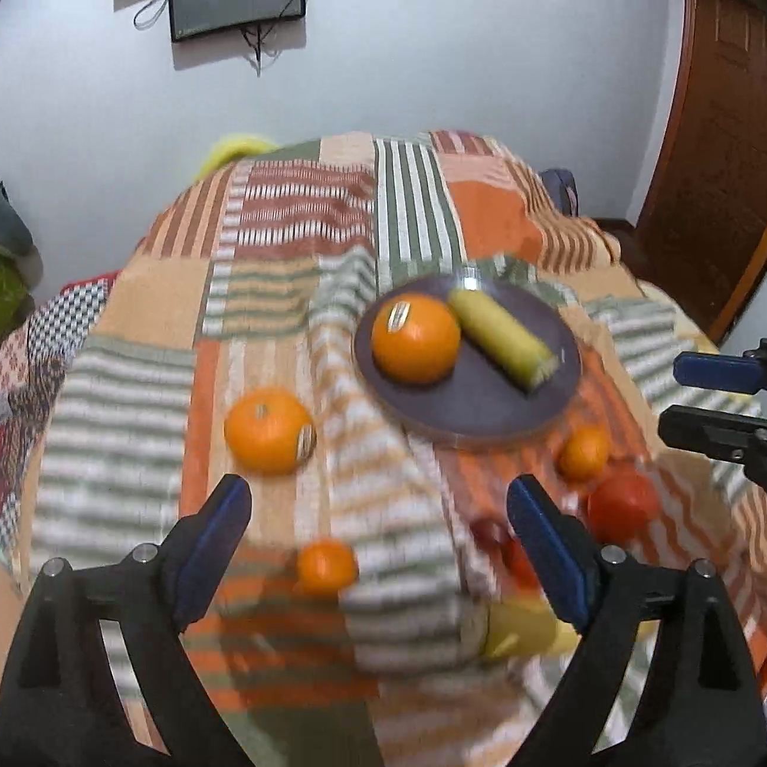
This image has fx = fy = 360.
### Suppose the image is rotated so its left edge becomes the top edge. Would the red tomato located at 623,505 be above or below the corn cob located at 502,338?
Below.

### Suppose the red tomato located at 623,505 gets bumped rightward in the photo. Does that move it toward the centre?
No.

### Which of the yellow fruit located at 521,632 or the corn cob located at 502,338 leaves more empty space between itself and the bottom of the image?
The corn cob.

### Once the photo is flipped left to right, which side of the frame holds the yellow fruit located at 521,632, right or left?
Left.

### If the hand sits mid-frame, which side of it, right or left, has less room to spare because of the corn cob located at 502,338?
Right.

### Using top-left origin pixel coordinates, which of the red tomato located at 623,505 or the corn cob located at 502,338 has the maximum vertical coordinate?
The red tomato.

